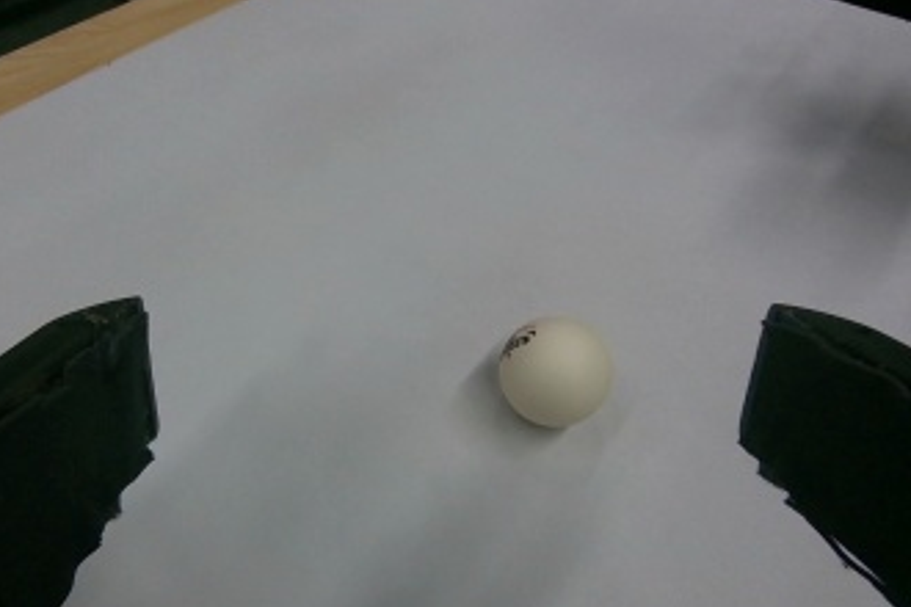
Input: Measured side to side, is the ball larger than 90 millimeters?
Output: no
